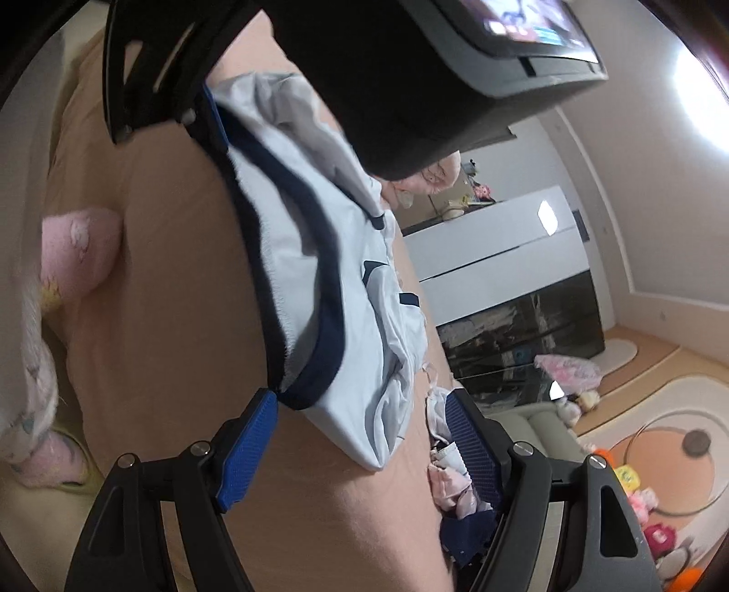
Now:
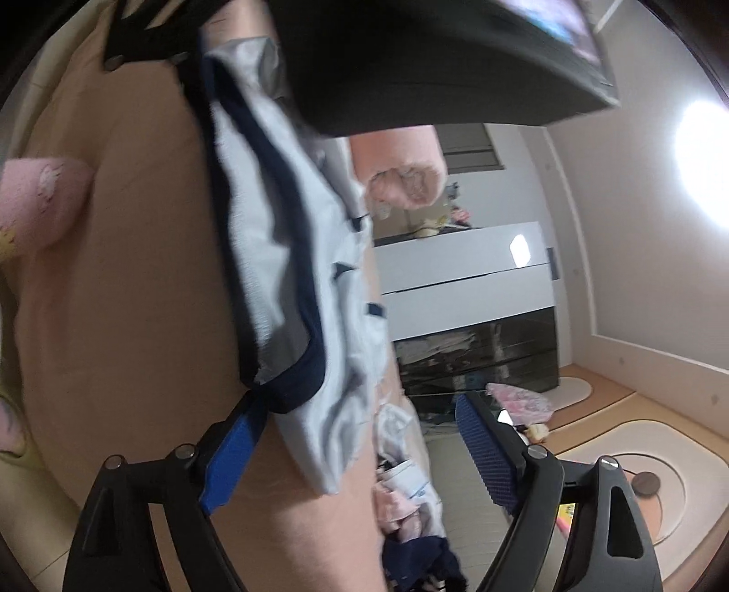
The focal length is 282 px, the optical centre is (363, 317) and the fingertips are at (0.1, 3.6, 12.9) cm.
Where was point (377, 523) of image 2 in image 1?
[433, 501]
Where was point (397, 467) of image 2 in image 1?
[449, 446]
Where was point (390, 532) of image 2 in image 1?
[447, 509]
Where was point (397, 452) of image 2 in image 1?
[448, 433]
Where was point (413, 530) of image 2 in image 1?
[469, 505]
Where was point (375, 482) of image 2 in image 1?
[430, 461]
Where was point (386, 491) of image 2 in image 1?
[439, 468]
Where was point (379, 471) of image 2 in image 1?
[433, 452]
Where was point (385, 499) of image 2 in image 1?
[439, 476]
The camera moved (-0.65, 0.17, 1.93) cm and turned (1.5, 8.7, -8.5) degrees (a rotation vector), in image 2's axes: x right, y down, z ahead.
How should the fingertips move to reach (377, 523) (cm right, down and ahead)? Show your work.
Match in image 1: (433, 501)
Lens distortion: too large to triangulate
Depth by eye ≈ 20.9 cm
Right of the camera ≈ 1.3 cm
Down from the camera ≈ 19.0 cm
Offset = (right, down, depth) - fingertips = (1.3, 19.0, 20.9) - (0.1, 3.6, 12.9) = (1.2, 15.4, 8.0) cm
Between the fingers? no
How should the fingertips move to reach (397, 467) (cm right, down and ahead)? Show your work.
Match in image 1: (449, 446)
Lens distortion: too large to triangulate
Depth by eye ≈ 29.2 cm
Right of the camera ≈ 4.0 cm
Down from the camera ≈ 17.4 cm
Offset = (right, down, depth) - fingertips = (4.0, 17.4, 29.2) - (0.1, 3.6, 12.9) = (3.9, 13.8, 16.3) cm
Between the fingers? no
